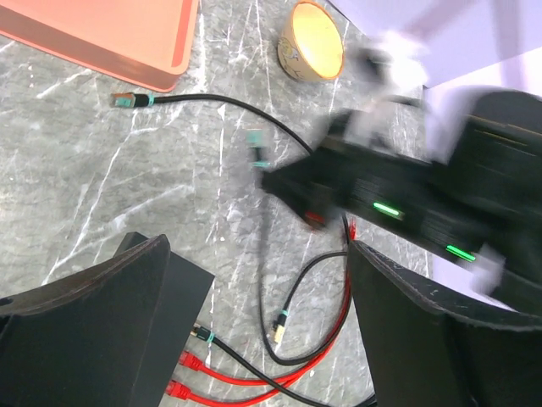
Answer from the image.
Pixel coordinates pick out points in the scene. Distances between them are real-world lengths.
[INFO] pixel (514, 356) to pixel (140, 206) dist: 337 mm.
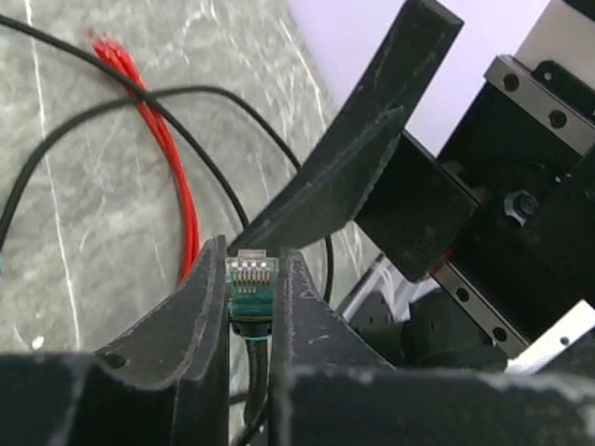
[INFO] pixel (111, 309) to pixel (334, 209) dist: 203 mm.
